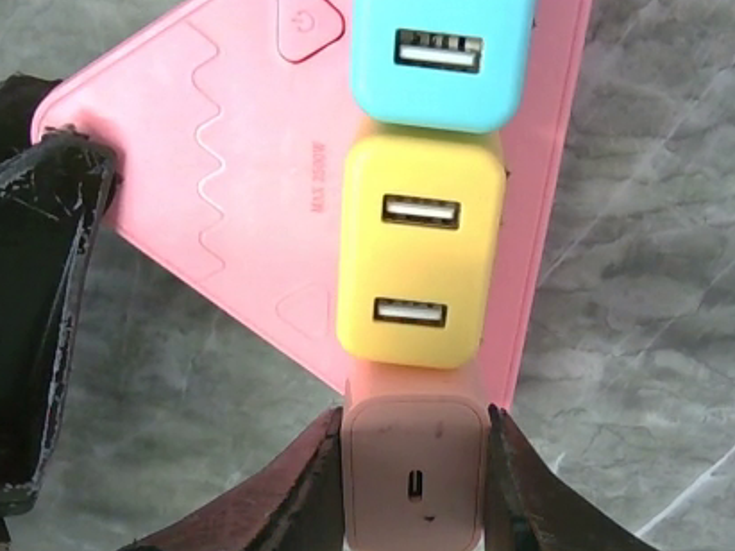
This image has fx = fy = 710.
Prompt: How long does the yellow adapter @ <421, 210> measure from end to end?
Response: Roughly 0.043 meters.

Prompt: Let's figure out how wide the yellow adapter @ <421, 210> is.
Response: Roughly 0.026 meters.

